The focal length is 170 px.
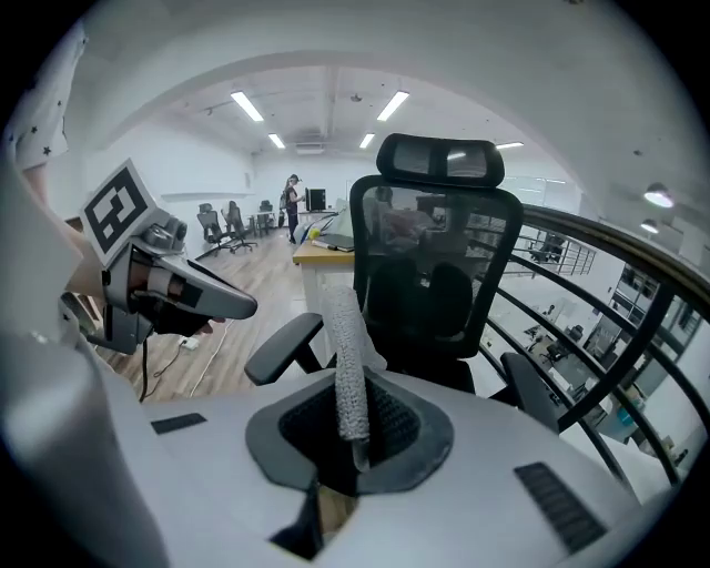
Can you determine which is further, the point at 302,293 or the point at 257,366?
the point at 302,293

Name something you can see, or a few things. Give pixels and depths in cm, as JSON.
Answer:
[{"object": "cloth", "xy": [346, 372], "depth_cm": 8.2}, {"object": "armrests", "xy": [283, 346], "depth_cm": 34.3}]

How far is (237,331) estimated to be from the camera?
122.5cm

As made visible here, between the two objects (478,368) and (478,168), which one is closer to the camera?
(478,168)

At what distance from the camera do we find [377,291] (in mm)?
527

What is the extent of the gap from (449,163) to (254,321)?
1.68 metres

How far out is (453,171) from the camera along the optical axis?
385 mm

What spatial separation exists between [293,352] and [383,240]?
1.285 ft

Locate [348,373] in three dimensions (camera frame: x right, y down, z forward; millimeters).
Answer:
(-4, 46, 81)

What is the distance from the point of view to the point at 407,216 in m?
0.46

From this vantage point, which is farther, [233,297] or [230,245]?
[230,245]

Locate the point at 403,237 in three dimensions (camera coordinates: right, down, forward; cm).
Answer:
(13.7, -14.3, 47.5)

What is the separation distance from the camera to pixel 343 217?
74.4 cm

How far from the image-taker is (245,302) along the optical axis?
147 mm

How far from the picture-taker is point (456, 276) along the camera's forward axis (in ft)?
1.46

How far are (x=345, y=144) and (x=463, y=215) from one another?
562.6 centimetres

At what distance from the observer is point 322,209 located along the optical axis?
3333mm

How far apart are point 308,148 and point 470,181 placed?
5767 mm
